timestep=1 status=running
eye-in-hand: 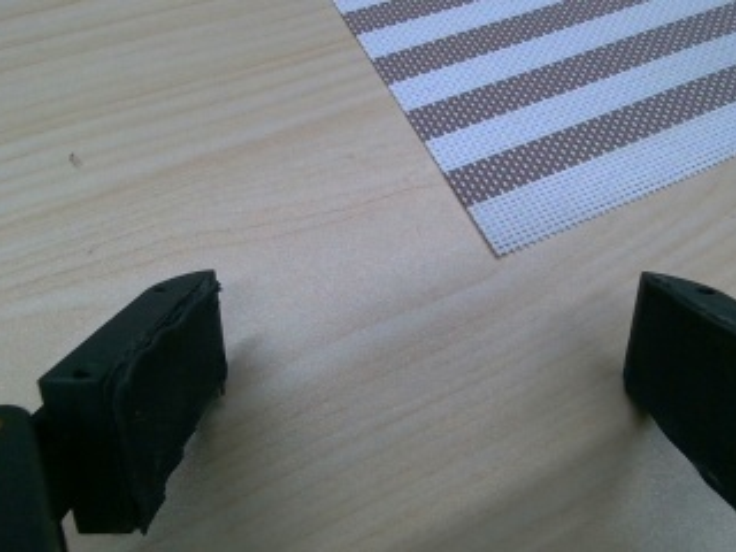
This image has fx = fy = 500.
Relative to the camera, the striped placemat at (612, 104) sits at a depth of 13.4 cm.
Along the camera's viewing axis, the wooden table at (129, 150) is 13.2 cm out.
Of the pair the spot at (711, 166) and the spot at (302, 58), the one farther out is the spot at (302, 58).
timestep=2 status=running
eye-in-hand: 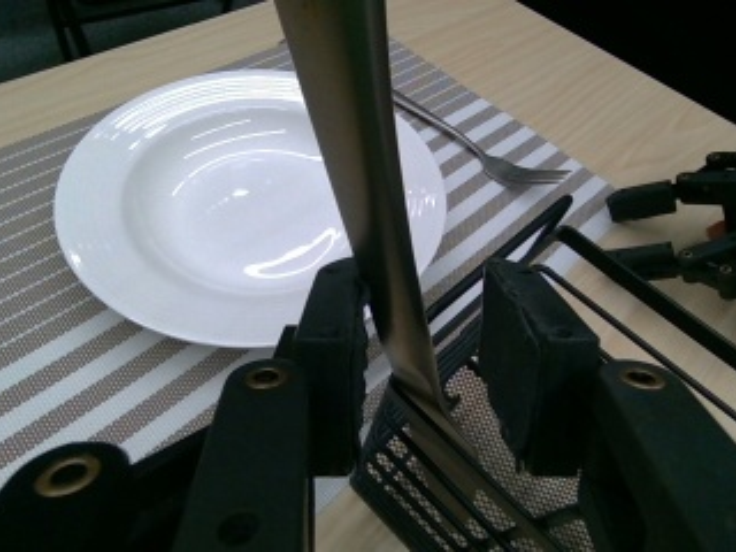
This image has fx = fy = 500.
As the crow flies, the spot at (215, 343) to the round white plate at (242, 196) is 11.9 cm.
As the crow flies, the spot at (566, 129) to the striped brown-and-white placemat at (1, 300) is 40.2 cm.
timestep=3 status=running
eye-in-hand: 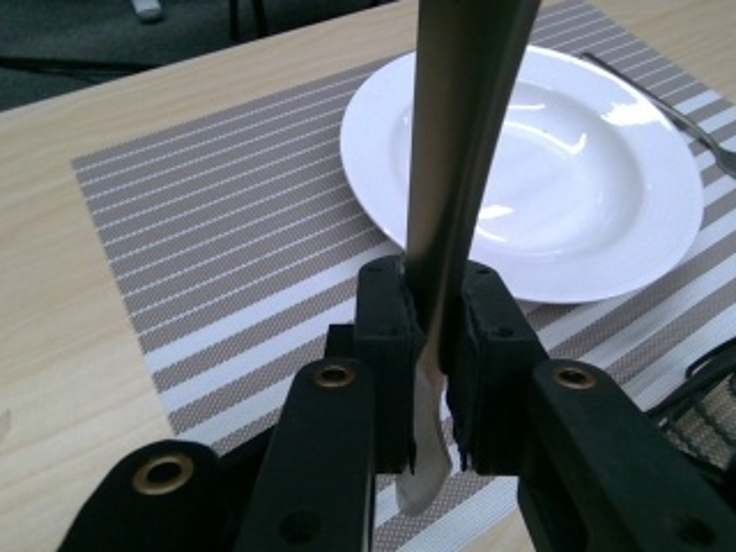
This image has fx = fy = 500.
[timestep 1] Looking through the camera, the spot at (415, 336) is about 10.6 cm away.
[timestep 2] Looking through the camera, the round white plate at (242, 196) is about 31.1 cm away.
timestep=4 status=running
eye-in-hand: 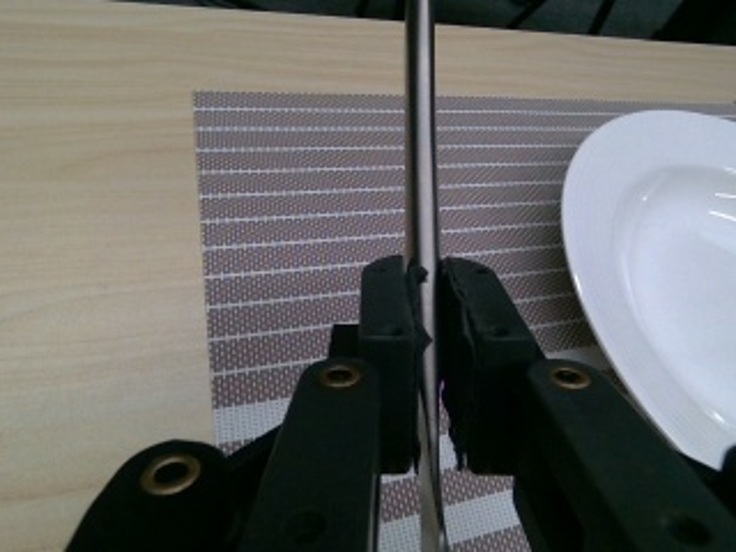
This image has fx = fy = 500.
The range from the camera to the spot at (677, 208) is 24.7 cm.
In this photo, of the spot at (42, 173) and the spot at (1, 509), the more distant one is the spot at (42, 173).
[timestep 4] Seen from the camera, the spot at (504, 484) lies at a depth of 17.3 cm.
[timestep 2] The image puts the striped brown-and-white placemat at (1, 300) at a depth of 26.4 cm.
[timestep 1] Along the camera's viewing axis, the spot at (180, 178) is 12.7 cm out.
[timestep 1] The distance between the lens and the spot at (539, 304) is 10.8 cm.
